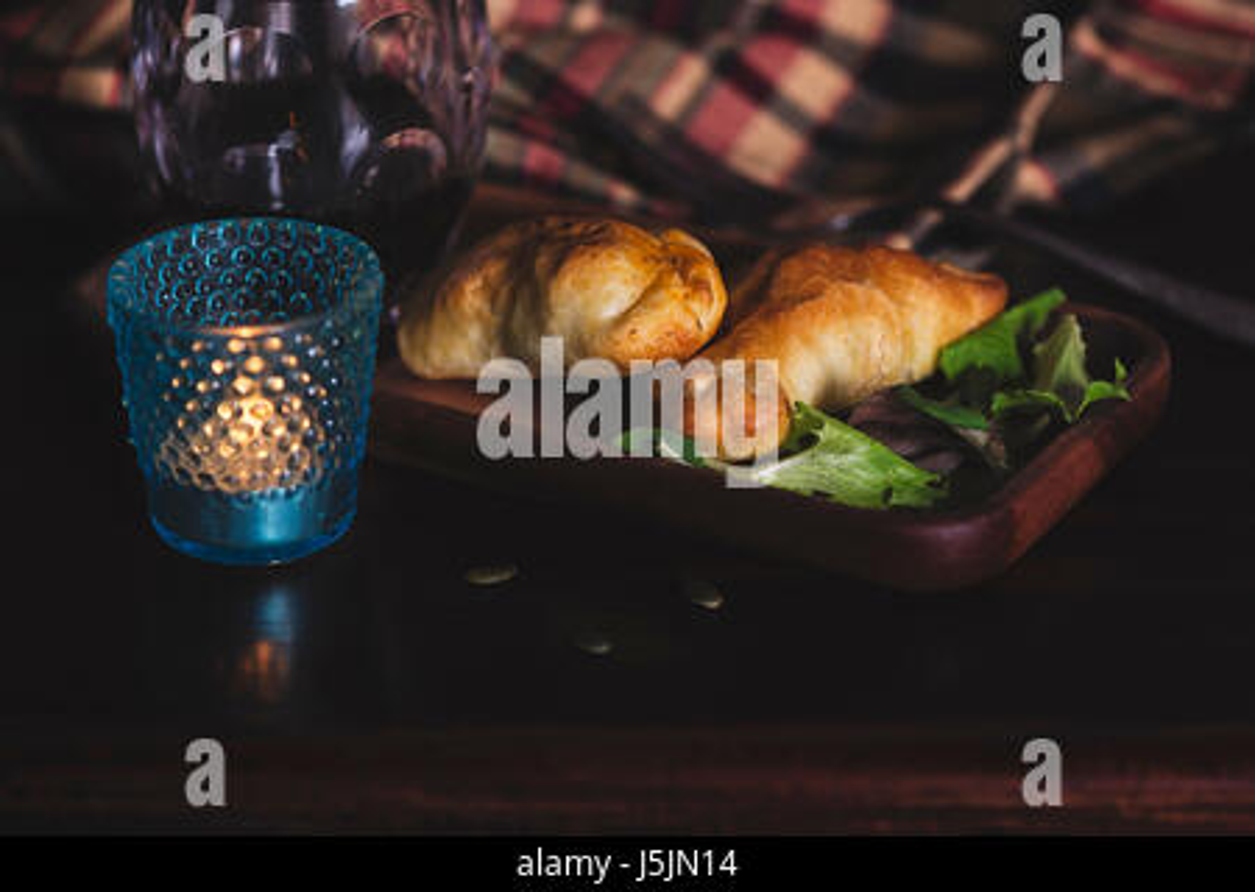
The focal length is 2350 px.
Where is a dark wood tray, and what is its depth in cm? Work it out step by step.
Pixel: (807, 517)
Opposite edges: (372, 450), (1097, 478)
Size in the image = sqrt((1097 - 372)^2 + (478 - 450)^2) = 726 px
Real size: about 18.1 cm
Depth = focal length * real size / size in the image = 2350 * 18.1 / 726 = 58.6 cm
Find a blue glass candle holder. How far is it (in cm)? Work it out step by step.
Pixel: (249, 383)
Opposite edges: (244, 218), (252, 561)
Size in the image = sqrt((252 - 244)^2 + (561 - 218)^2) = 343 px
Real size: about 8.6 cm
Depth = focal length * real size / size in the image = 2350 * 8.6 / 343 = 58.9 cm
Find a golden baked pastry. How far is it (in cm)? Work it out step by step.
Pixel: (567, 299)
Opposite edges: (402, 319), (720, 277)
Size in the image = sqrt((720 - 402)^2 + (319 - 277)^2) = 321 px
Real size: about 8.6 cm
Depth = focal length * real size / size in the image = 2350 * 8.6 / 321 = 63.0 cm
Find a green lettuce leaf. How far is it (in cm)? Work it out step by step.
Pixel: (846, 466)
Opposite edges: (737, 469), (944, 491)
Size in the image = sqrt((944 - 737)^2 + (491 - 469)^2) = 208 px
Real size: about 5.2 cm
Depth = focal length * real size / size in the image = 2350 * 5.2 / 208 = 58.8 cm
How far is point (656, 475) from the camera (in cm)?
58.6
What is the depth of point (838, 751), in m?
0.528
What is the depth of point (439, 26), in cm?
69.0
